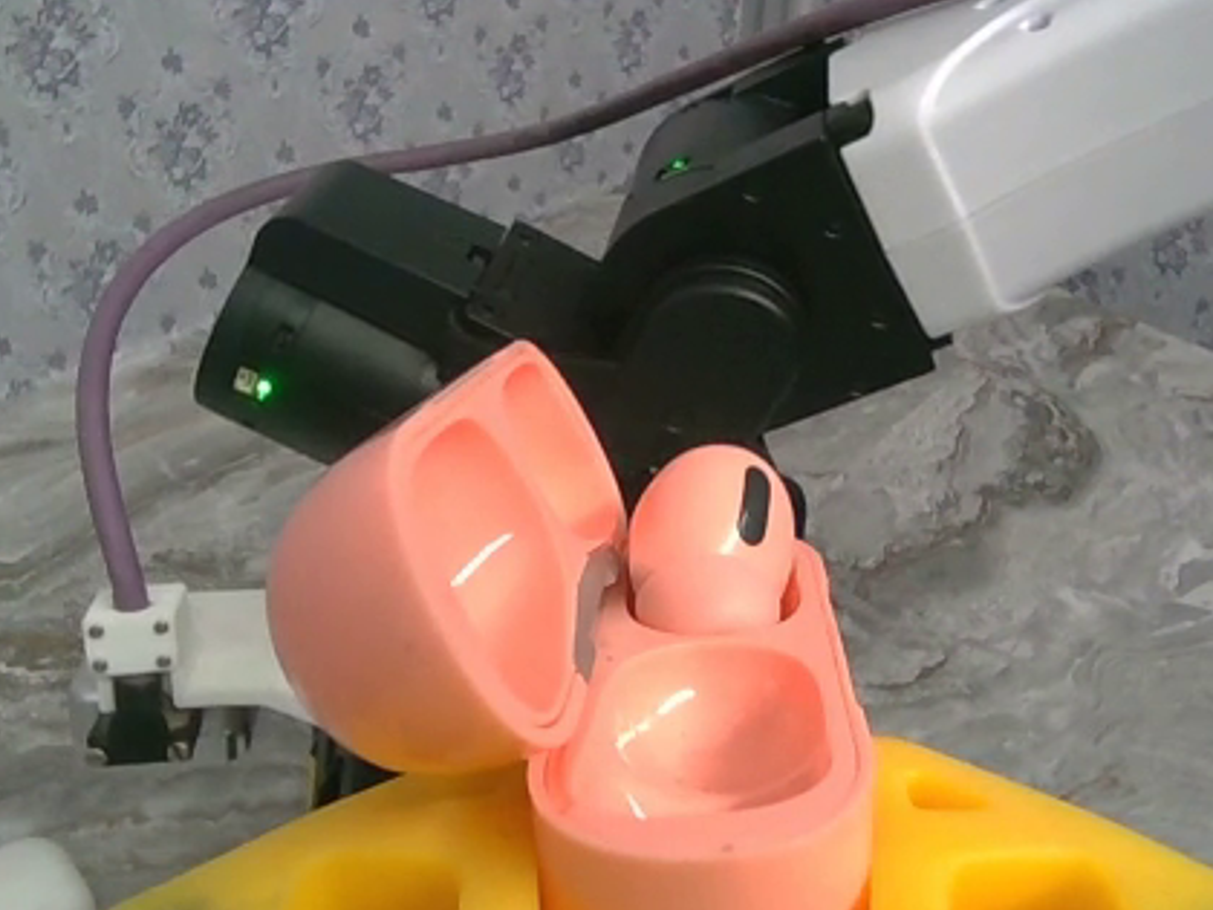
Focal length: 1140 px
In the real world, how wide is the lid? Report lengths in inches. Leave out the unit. 0.9
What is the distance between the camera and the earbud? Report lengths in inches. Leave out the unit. 3.4
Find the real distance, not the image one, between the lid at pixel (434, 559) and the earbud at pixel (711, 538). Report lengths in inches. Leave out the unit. 1.1
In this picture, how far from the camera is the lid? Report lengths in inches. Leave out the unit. 2.6
